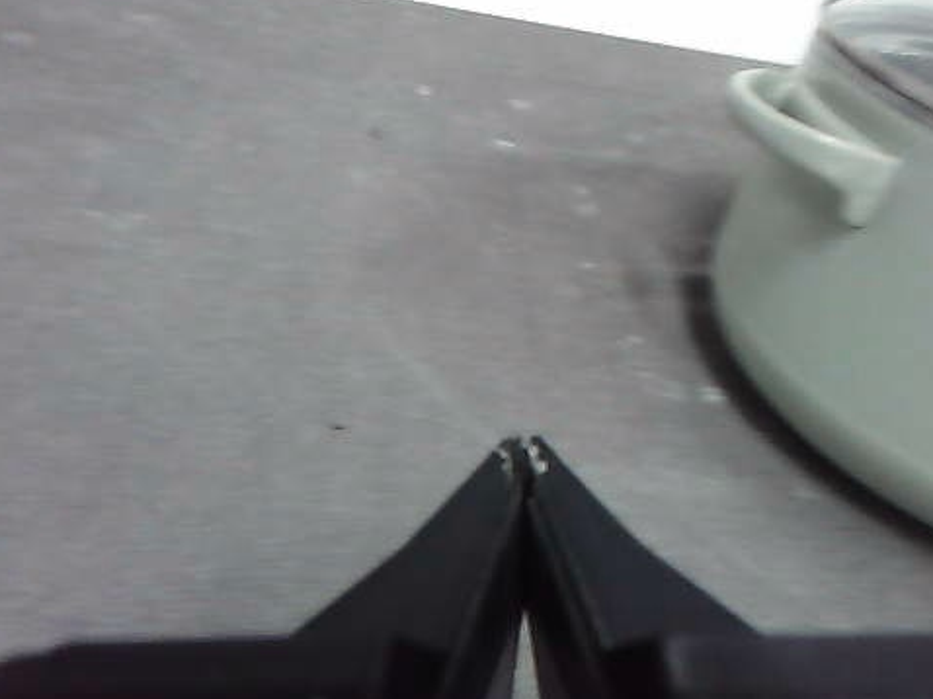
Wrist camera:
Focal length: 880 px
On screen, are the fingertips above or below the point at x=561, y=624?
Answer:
Above.
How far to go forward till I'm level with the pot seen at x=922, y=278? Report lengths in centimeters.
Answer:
14.4 centimeters.
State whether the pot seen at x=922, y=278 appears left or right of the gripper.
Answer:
Right.
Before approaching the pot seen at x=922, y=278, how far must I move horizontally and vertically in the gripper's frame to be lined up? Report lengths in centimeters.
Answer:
Right by 12.4 centimeters and down by 2.2 centimeters.
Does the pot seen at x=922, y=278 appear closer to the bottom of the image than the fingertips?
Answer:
No.
